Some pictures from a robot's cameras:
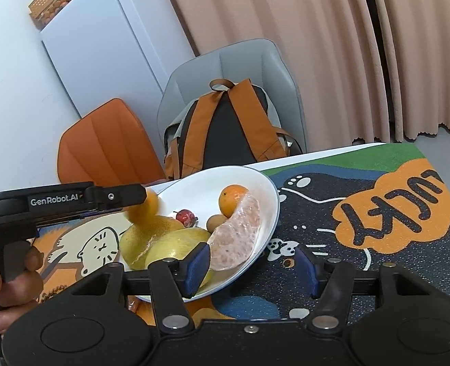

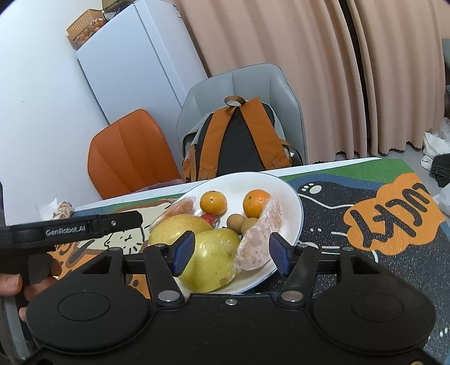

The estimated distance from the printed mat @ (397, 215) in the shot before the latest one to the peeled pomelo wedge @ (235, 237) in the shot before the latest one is 0.17 m.
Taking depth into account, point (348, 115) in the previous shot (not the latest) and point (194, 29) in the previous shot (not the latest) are 1.02 m apart.
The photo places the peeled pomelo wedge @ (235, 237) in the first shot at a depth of 0.24 m.
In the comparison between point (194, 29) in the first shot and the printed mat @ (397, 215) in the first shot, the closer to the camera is the printed mat @ (397, 215) in the first shot.
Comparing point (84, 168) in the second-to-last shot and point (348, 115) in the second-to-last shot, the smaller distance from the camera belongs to point (84, 168) in the second-to-last shot.
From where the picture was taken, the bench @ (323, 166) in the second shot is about 0.34 m away.
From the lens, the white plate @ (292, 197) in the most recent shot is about 0.25 m away.
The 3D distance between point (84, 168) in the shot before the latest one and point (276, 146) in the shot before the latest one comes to 0.90 m.
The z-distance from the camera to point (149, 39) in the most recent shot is 0.76 m.
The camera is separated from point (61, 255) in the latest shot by 0.40 m.
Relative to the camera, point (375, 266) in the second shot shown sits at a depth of 0.07 m.
